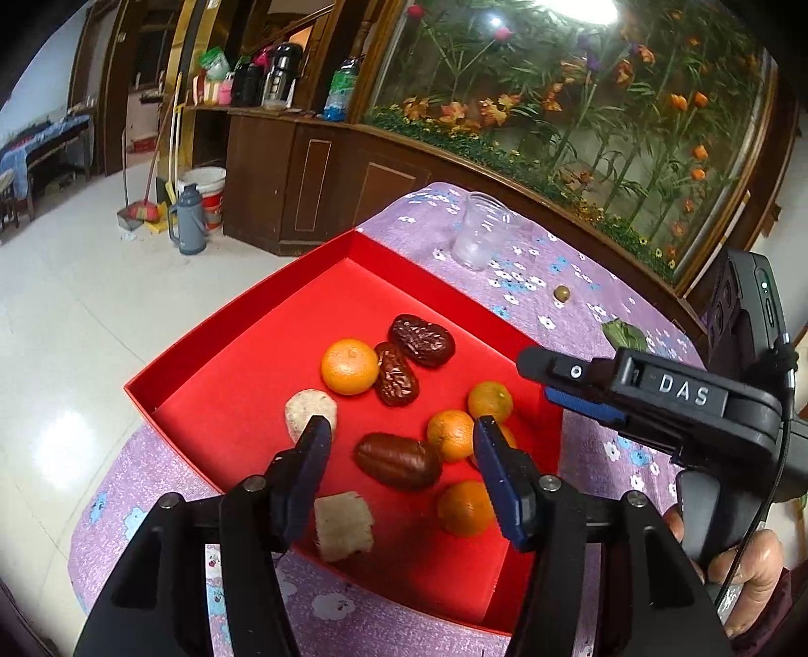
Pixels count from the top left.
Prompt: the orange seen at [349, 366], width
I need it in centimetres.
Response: The width across the orange seen at [349, 366] works out to 3.5 centimetres.

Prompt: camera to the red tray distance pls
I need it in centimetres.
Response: The red tray lies at roughly 16.0 centimetres from the camera.

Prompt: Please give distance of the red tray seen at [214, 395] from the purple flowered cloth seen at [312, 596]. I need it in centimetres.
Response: Taking depth into account, the red tray seen at [214, 395] and the purple flowered cloth seen at [312, 596] are 12.7 centimetres apart.

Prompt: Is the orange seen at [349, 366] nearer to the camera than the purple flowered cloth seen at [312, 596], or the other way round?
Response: The nearer to the camera, of the purple flowered cloth seen at [312, 596] and the orange seen at [349, 366], is the purple flowered cloth.

